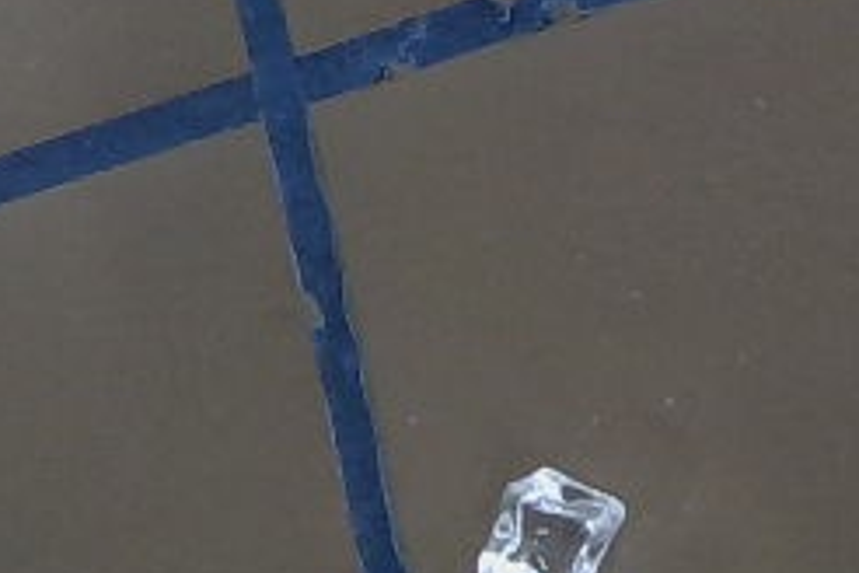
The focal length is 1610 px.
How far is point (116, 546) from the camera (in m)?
0.326
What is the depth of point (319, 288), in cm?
31.5
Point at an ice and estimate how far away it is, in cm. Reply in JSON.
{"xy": [553, 539], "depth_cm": 29.8}
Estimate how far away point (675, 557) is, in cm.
29.1
